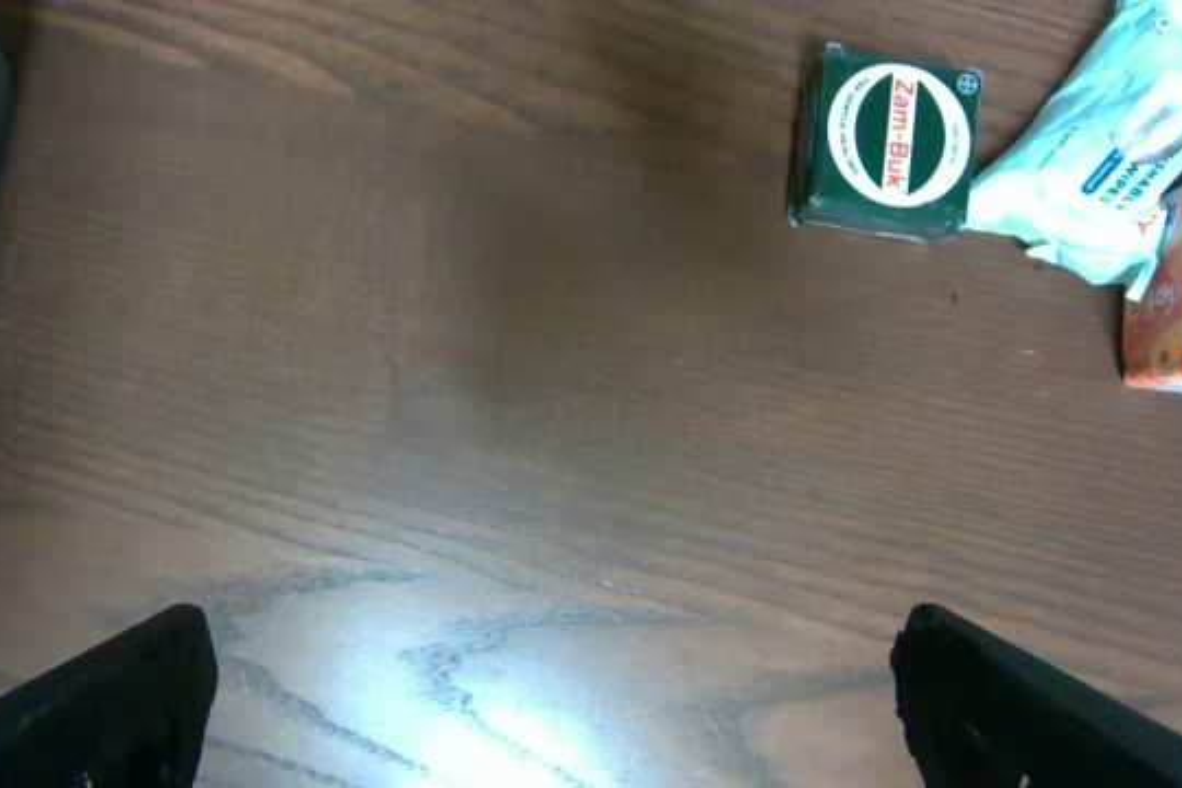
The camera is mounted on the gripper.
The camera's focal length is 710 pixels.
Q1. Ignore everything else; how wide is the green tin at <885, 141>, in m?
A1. Approximately 0.06m

